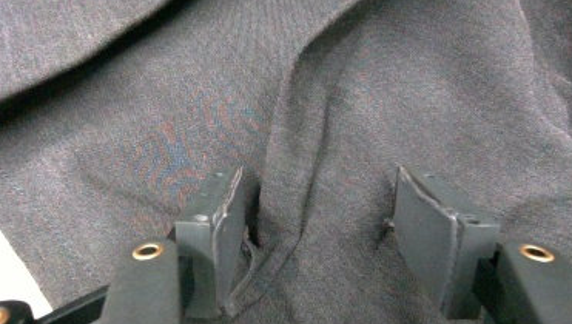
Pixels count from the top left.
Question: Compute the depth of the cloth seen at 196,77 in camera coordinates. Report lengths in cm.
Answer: ~14.4cm

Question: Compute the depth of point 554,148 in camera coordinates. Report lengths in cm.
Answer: ~10.7cm

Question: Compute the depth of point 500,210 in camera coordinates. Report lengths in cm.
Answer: ~10.9cm

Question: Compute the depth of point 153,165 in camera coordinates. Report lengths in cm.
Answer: ~12.8cm

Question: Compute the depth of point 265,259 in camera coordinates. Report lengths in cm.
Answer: ~11.3cm

